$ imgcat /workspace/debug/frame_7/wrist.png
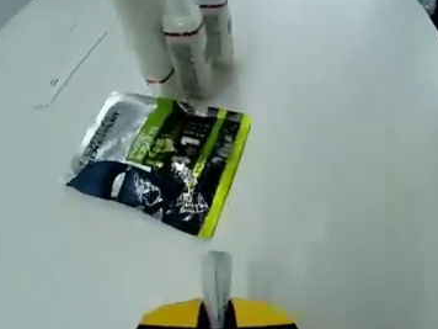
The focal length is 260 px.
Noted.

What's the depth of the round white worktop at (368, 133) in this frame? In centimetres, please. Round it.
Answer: 22
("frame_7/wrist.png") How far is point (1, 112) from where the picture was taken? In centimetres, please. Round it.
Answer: 30
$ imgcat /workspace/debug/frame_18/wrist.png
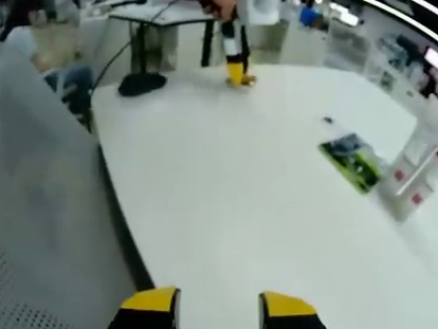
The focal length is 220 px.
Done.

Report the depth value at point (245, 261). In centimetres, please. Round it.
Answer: 20
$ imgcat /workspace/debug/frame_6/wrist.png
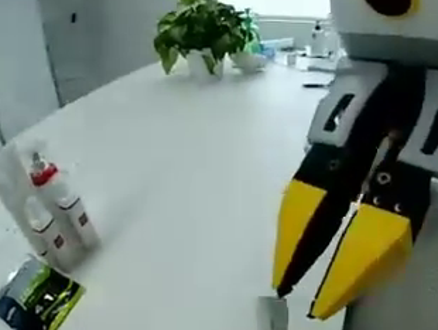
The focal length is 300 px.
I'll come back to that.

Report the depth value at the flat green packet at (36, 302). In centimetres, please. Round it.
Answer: 32
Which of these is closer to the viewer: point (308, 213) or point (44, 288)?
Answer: point (308, 213)
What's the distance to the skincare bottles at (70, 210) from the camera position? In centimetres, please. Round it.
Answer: 36
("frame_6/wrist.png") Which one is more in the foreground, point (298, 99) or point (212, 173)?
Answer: point (212, 173)
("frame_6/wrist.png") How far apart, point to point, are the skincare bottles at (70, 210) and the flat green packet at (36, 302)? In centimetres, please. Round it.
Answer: 13
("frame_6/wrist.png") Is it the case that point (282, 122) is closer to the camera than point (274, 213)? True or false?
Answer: false
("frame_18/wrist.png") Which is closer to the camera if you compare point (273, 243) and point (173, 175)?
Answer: point (273, 243)
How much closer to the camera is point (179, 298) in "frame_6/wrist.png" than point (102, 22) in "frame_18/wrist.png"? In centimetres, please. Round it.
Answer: 92
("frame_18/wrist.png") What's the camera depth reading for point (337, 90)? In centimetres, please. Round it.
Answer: 61
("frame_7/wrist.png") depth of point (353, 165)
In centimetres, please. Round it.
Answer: 21
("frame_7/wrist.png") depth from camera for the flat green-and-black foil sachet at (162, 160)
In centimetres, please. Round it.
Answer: 22
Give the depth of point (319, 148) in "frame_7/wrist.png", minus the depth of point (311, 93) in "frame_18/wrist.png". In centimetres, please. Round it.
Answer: -31
